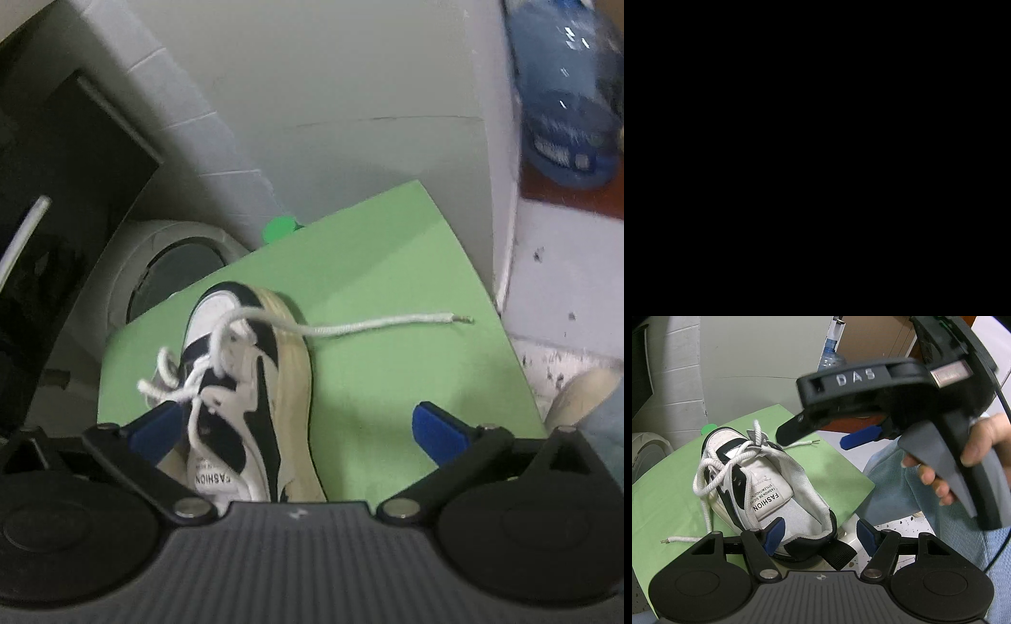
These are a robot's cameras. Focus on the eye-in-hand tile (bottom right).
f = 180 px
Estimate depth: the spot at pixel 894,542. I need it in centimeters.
8.3 cm
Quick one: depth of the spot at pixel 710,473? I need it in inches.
6.9 in
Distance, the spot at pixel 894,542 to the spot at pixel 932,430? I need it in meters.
0.087 m
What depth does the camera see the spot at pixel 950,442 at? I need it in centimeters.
10.2 cm
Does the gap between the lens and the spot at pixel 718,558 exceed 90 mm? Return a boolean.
false
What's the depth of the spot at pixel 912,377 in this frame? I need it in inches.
3.1 in
